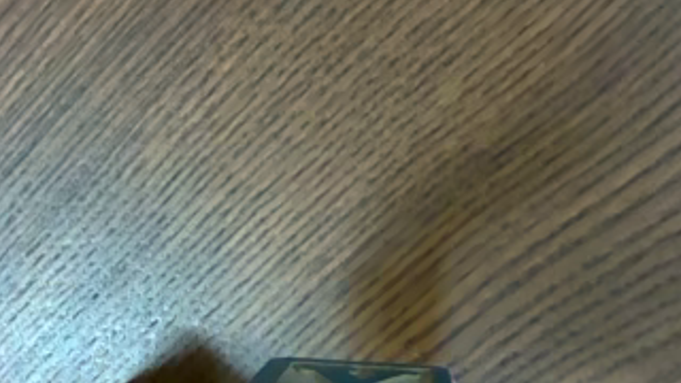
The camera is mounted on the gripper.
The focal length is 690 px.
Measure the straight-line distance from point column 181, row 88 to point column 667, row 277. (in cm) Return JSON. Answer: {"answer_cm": 9.3}
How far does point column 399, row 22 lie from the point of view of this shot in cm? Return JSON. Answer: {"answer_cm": 11.9}
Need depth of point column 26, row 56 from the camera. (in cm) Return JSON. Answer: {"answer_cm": 13.3}
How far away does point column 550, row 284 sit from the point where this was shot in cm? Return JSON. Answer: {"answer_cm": 12.3}
